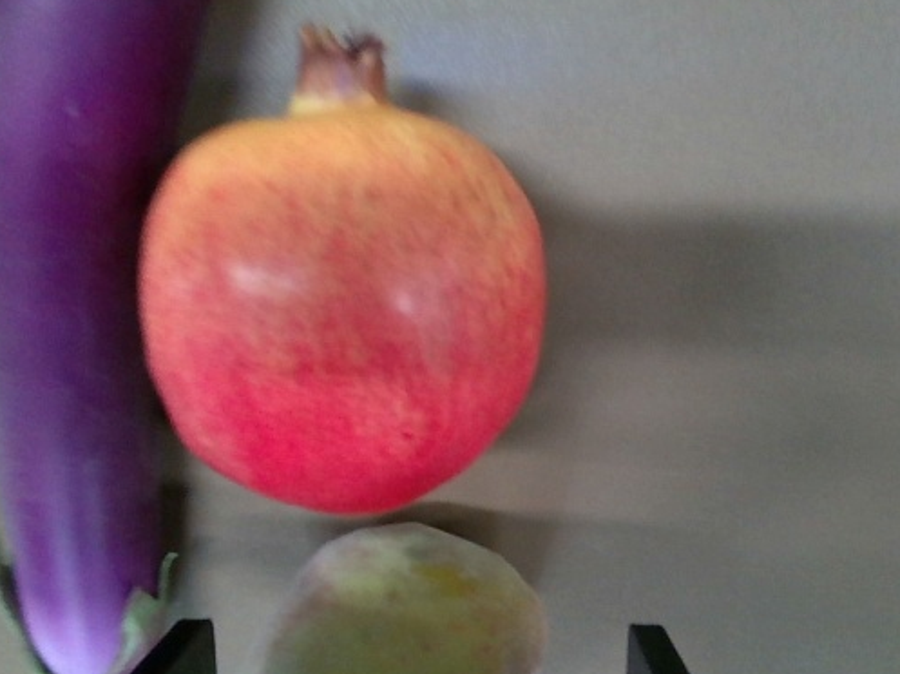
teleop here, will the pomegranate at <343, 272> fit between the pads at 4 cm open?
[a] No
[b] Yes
a
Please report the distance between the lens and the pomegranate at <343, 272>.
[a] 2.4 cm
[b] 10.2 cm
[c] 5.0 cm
b
